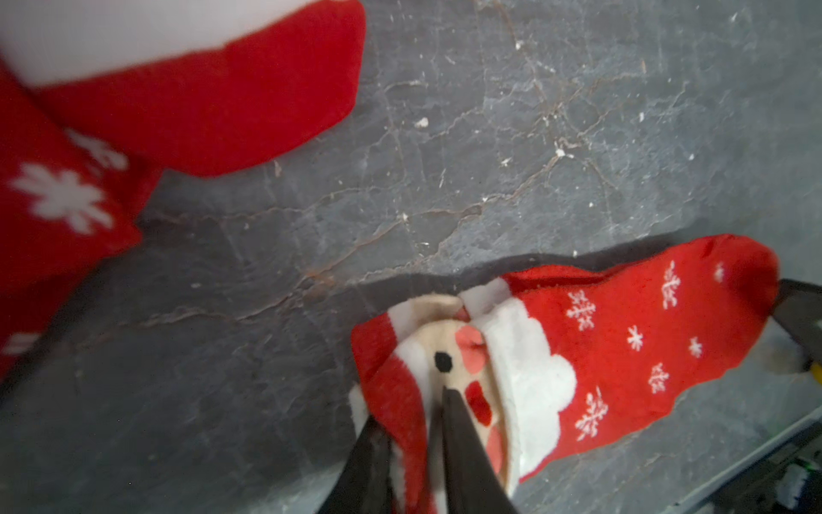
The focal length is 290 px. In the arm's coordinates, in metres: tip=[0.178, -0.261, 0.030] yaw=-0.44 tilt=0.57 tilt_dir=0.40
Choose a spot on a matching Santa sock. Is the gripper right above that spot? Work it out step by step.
Matching Santa sock: pixel (572, 352)
Spot straight below the gripper: (415, 412)
Error right in the picture: about 0.064 m
Error up in the picture: about 0.011 m
Picture right, in the arm's axes = (cos(yaw), sin(yaw)) = (cos(-0.44), sin(-0.44)) = (0.905, -0.426)
Picture up, in the arm's axes = (-sin(yaw), cos(yaw)) = (0.426, 0.905)
Move = error right * picture right + error up * picture up = 0.064 * (0.905, -0.426) + 0.011 * (0.426, 0.905) = (0.063, -0.017) m
New position = tip + move = (0.178, -0.261) + (0.063, -0.017) = (0.241, -0.278) m
Length of the move = sqrt(0.063^2 + (-0.017)^2) = 0.065 m
Lined up (within 0.02 m)? 0.065 >= 0.02, so no
